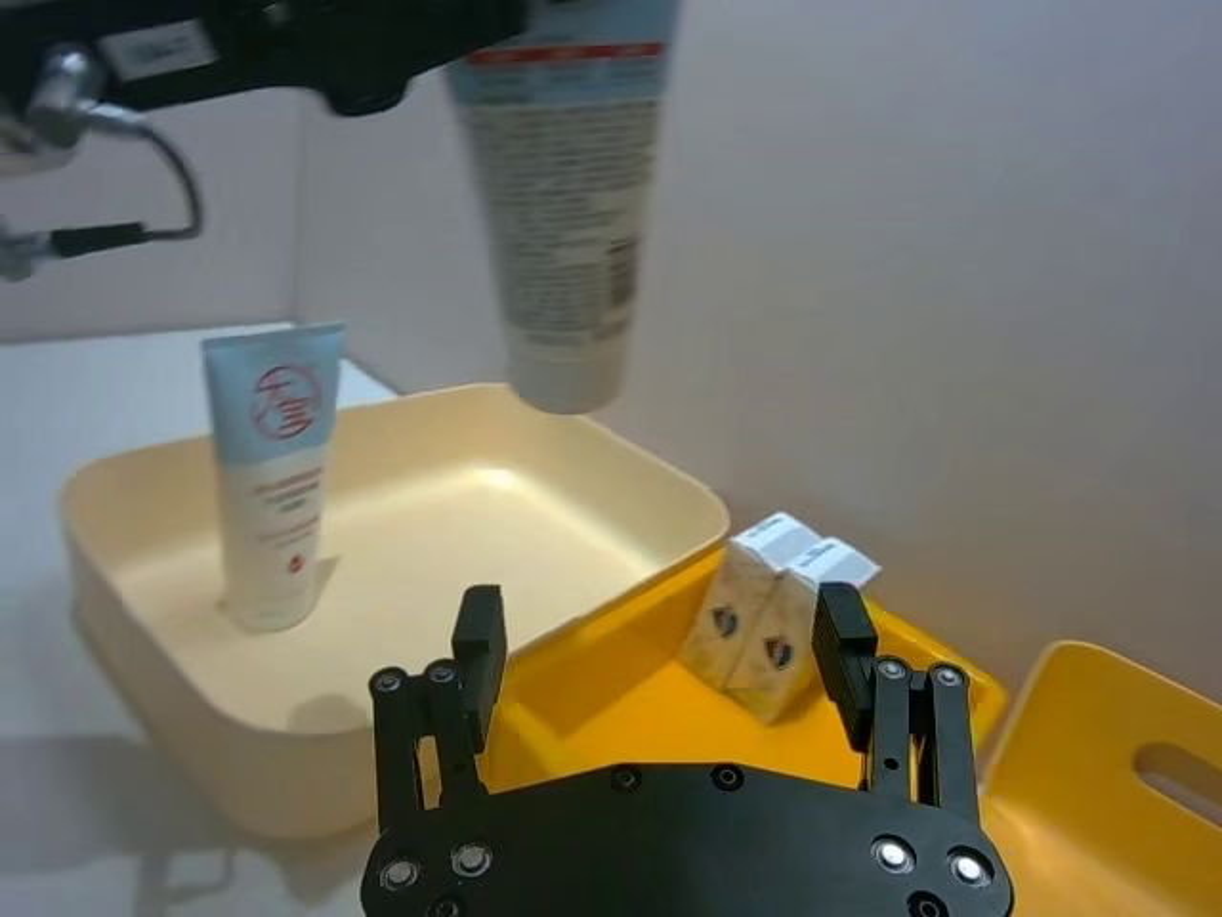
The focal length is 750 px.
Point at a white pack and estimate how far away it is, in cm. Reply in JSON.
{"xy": [760, 553], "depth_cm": 42.5}
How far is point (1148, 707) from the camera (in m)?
0.380
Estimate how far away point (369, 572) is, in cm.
49.4
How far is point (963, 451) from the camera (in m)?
0.419
